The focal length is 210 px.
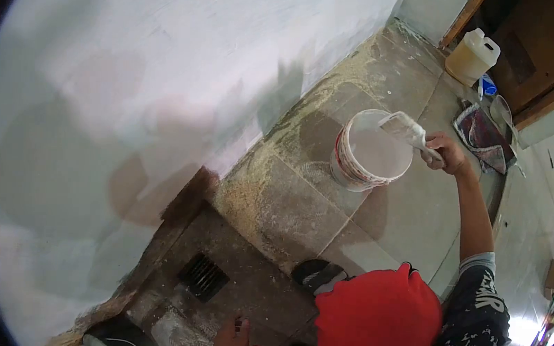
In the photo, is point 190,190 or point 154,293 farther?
point 154,293

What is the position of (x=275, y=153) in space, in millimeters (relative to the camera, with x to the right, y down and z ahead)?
(-6, -59, 639)

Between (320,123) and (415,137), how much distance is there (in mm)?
350

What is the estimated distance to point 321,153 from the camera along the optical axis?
0.636 m

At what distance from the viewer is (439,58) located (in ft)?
2.377

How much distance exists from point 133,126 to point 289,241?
0.486m

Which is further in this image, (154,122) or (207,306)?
(207,306)

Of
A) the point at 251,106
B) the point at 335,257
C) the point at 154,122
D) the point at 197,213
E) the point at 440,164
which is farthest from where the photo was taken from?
the point at 197,213

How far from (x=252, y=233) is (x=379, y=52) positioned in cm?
87.3

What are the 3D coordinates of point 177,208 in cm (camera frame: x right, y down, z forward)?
(-25.9, 9.1, 50.6)

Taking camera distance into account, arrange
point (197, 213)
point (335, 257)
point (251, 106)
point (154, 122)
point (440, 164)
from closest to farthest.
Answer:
point (154, 122) → point (440, 164) → point (251, 106) → point (335, 257) → point (197, 213)

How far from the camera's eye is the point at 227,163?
59.1cm

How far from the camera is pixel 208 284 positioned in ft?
2.022

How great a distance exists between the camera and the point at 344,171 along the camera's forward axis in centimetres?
50.0

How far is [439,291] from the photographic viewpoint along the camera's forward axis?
489 millimetres

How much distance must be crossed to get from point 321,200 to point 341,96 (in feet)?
1.190

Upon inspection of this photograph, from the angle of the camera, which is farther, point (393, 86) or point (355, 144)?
point (393, 86)

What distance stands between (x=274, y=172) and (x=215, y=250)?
0.317 meters

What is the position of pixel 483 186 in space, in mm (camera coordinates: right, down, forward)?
(851, 61, 567)

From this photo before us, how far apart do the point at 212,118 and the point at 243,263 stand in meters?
0.460

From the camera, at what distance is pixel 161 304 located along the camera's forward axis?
23.01 inches

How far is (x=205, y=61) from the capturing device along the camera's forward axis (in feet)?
0.851

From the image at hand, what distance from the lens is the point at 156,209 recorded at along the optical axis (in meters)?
0.420
